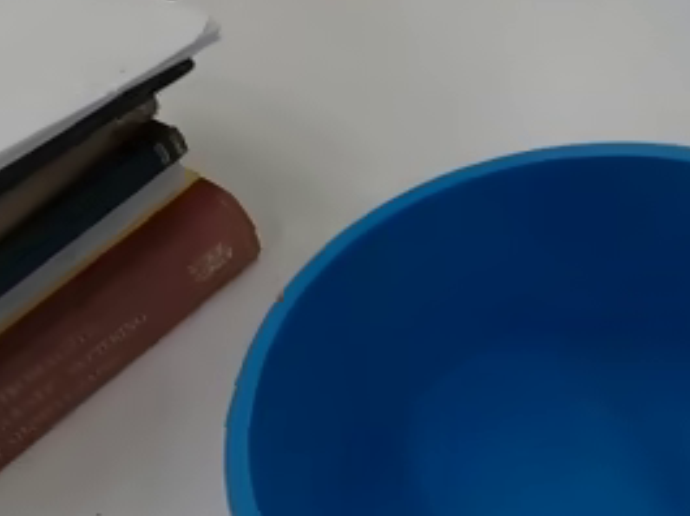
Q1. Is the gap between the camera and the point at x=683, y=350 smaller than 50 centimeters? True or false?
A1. True.

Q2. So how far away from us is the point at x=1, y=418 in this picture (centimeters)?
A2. 33.3 centimeters.

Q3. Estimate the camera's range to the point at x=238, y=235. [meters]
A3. 0.377 meters.

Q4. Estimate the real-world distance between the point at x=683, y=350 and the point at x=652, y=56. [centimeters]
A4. 22.8 centimeters.

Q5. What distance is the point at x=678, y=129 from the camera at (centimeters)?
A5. 38.4 centimeters.

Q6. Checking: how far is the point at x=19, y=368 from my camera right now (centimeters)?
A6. 33.4 centimeters.

